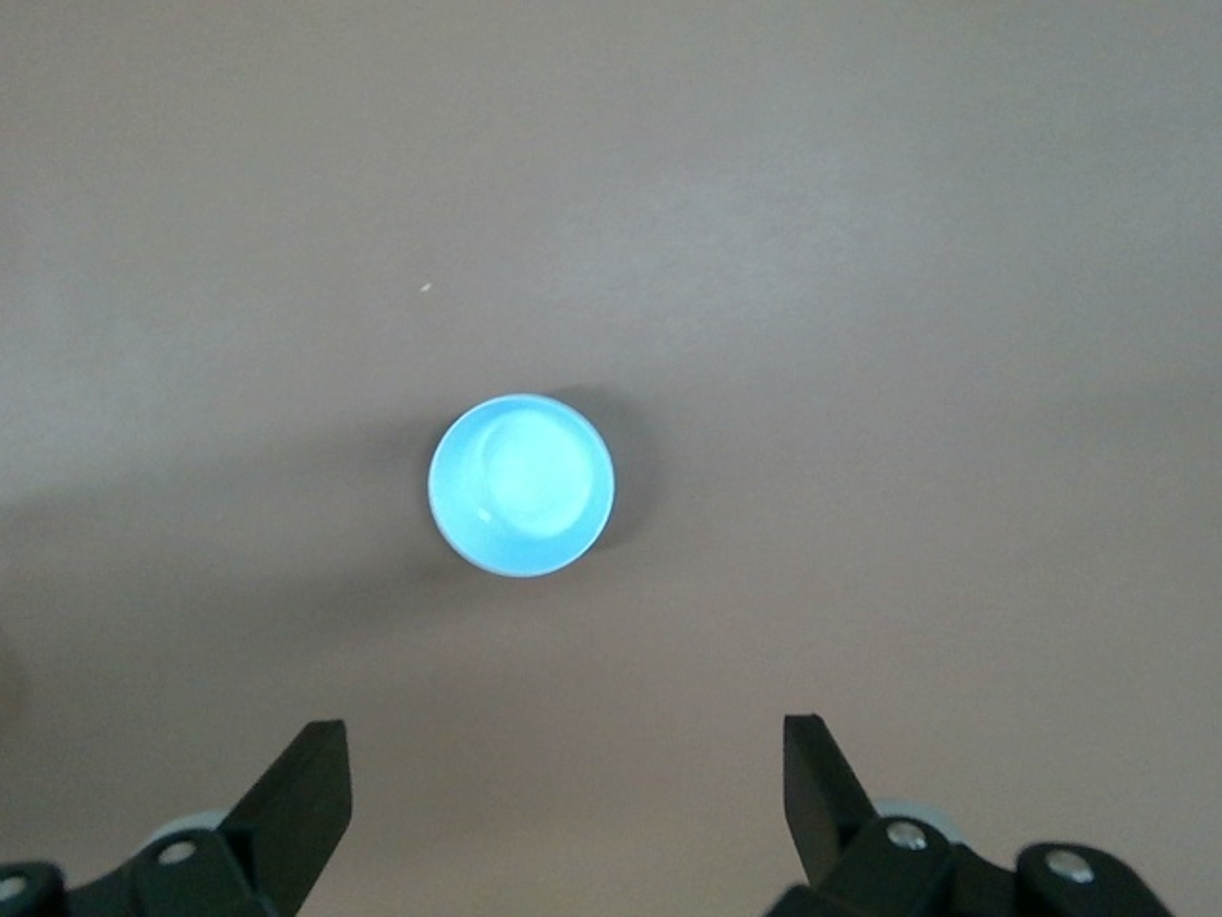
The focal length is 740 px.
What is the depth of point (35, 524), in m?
0.53
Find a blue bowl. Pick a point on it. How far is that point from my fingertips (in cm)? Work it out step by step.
Where the fingertips would meet: at (567, 730), depth: about 16.4 cm
Blue bowl: at (520, 476), depth: about 52.5 cm
Forward = object depth - fingertip depth = 52.5 - 16.4 = 36.1 cm
Right of the fingertips: about -5.7 cm
Down from the fingertips: about -4.9 cm
Straight-line distance = sqrt(forward^2 + right^2 + down^2) = sqrt(36.1^2 + (-5.7)^2 + (-4.9)^2) = 36.9 cm
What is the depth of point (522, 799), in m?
0.57
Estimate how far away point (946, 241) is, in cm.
50.6
